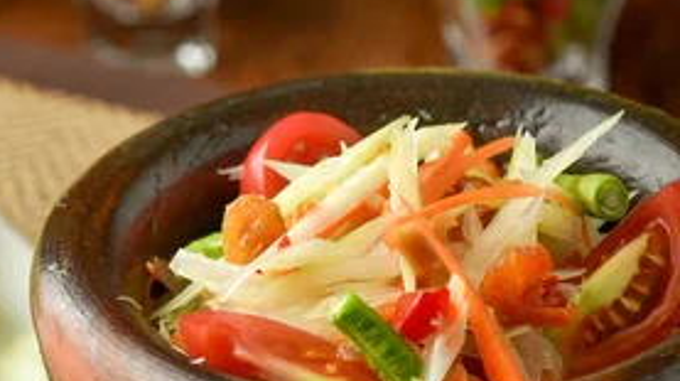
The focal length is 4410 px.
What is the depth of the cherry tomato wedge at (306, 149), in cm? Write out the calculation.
Endpoints: (239, 193), (344, 122)
Real size ≈ 2.5 cm
Apparent size = √((344 - 239)² + (193 - 122)²) = 127 px
Distance from the camera = focal length · real size / apparent size = 4410 · 2.5 / 127 = 86.8 cm
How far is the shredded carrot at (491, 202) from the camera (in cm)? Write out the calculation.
Endpoints: (392, 217), (560, 193)
Real size ≈ 3.1 cm
Apparent size = √((560 - 392)² + (217 - 193)²) = 170 px
Distance from the camera = focal length · real size / apparent size = 4410 · 3.1 / 170 = 80.4 cm
